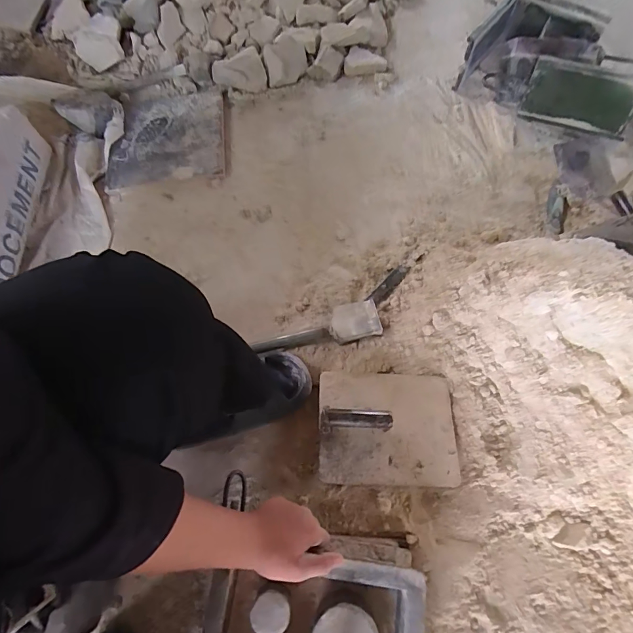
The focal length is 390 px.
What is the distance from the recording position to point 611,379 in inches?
20.91

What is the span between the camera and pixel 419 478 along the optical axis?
56.5 centimetres

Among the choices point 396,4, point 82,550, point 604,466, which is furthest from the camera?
point 396,4

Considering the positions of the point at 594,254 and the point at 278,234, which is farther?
the point at 278,234

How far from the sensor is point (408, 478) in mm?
563

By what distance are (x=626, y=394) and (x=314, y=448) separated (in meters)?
0.438

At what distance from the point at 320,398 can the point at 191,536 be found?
293 mm

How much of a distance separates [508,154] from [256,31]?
0.635 metres

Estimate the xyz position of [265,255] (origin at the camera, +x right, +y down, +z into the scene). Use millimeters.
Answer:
(-97, -114, 732)

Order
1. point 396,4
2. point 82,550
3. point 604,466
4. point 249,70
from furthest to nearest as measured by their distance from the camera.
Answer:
1. point 396,4
2. point 249,70
3. point 604,466
4. point 82,550

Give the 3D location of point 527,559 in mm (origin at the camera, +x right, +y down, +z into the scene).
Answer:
(302, 347, 556)

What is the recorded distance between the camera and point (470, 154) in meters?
0.809

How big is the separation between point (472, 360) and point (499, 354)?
4.1 centimetres

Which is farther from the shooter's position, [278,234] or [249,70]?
[249,70]

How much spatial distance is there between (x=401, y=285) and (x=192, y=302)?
451 mm

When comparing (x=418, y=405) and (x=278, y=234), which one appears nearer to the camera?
(x=418, y=405)

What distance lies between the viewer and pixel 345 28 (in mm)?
915

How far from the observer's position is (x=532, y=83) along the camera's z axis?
0.777 metres

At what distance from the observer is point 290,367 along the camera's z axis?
629mm

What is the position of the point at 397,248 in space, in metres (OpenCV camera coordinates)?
(0.149, -0.125, 0.718)

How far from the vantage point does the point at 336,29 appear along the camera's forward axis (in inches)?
35.83

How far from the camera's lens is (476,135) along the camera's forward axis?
825mm

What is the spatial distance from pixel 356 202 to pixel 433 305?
0.934 ft
